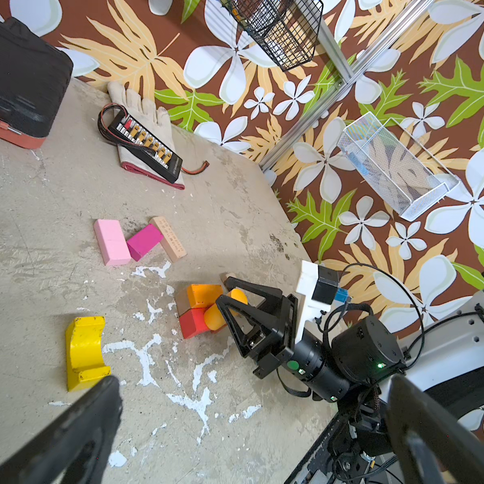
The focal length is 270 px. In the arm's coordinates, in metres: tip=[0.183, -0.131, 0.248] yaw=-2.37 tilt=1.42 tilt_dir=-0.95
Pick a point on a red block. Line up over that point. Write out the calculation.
Red block: pixel (191, 323)
Where the gripper would land: below the image
Offset right in the image ~ 0.085 m
Offset up in the image ~ 0.177 m
Image right, in the arm's axes = (cos(yaw), sin(yaw)) = (cos(-2.37), sin(-2.37)) = (-0.717, -0.697)
Image up, in the arm's axes = (-sin(yaw), cos(yaw)) = (0.697, -0.717)
Move = offset right * image right + offset up * image up = 0.085 * (-0.717, -0.697) + 0.177 * (0.697, -0.717) = (0.062, -0.186) m
Target = tip + move = (0.183, -0.131) + (0.062, -0.186) = (0.245, -0.317) m
Length of the move = sqrt(0.062**2 + (-0.186)**2) = 0.196 m
Lined up before moving (within 0.02 m)? 0.196 >= 0.02, so no
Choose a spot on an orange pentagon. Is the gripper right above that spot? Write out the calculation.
Orange pentagon: pixel (202, 295)
Where the gripper would land: below the image
Offset right in the image ~ 0.081 m
Offset up in the image ~ 0.207 m
Image right, in the arm's axes = (cos(yaw), sin(yaw)) = (cos(-2.37), sin(-2.37)) = (-0.717, -0.697)
Image up, in the arm's axes = (-sin(yaw), cos(yaw)) = (0.697, -0.717)
Move = offset right * image right + offset up * image up = 0.081 * (-0.717, -0.697) + 0.207 * (0.697, -0.717) = (0.086, -0.205) m
Target = tip + move = (0.183, -0.131) + (0.086, -0.205) = (0.269, -0.336) m
Length of the move = sqrt(0.086**2 + (-0.205)**2) = 0.222 m
Lined up (within 0.02 m)? 0.222 >= 0.02, so no
